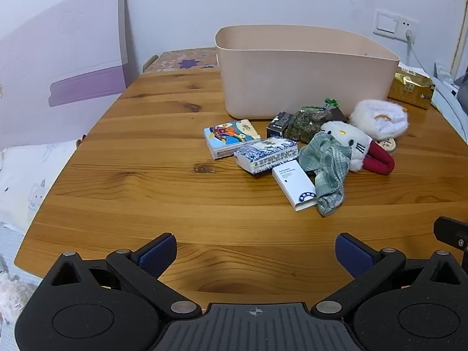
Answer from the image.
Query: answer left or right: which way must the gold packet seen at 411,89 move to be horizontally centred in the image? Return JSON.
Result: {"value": "left"}
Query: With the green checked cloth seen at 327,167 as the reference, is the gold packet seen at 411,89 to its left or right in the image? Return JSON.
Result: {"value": "right"}
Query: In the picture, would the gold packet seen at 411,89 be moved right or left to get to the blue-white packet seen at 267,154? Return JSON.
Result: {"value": "left"}
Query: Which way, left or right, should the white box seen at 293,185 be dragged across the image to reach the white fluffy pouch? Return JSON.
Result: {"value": "right"}
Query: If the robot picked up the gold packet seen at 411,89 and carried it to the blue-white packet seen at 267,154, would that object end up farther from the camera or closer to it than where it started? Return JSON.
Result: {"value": "closer"}
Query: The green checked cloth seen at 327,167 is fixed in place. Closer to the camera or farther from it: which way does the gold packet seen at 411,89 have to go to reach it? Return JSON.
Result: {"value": "closer"}
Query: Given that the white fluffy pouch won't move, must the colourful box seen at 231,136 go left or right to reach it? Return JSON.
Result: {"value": "right"}
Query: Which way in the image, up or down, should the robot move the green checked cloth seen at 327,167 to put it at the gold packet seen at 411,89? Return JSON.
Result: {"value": "up"}
